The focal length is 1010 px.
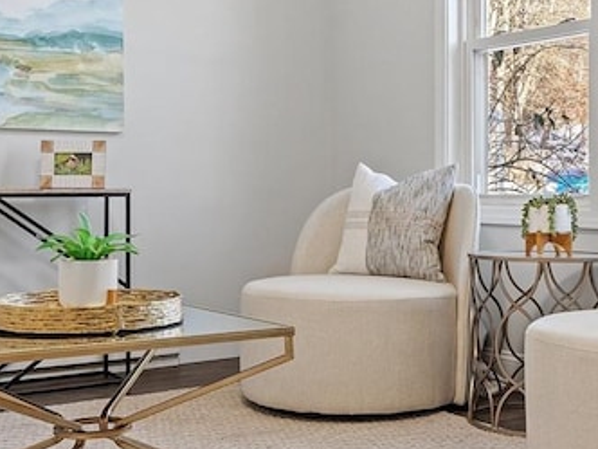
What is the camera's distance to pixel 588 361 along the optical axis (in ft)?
7.53

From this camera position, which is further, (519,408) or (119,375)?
(119,375)

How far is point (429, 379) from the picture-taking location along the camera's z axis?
3430 mm

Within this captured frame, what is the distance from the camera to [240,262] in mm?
4883

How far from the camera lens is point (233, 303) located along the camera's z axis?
4859mm

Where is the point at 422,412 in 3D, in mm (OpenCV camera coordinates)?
(425, 644, 3464)

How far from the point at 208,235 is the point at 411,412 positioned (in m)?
1.68

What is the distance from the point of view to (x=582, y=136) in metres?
3.80

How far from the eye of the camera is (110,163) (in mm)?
4507

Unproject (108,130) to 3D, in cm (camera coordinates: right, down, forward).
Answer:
(-82, -41, 447)

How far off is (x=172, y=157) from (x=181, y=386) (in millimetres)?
1108

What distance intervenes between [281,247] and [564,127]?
1.66m

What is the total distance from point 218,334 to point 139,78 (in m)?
2.63

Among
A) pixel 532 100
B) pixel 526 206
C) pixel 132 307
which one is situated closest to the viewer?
pixel 132 307

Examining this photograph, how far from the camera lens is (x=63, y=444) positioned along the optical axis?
126 inches

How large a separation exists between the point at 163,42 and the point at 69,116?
0.58 metres

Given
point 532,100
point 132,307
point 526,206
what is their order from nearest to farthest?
1. point 132,307
2. point 526,206
3. point 532,100

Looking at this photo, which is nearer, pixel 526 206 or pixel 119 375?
pixel 526 206

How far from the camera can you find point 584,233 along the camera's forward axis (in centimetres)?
363

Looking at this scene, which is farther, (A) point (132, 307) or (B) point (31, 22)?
(B) point (31, 22)

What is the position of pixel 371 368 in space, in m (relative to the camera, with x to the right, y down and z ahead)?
(0.24, 0.48, 3.35)

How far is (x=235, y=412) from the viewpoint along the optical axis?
3555 millimetres

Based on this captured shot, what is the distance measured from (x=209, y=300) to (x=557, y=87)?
192 centimetres
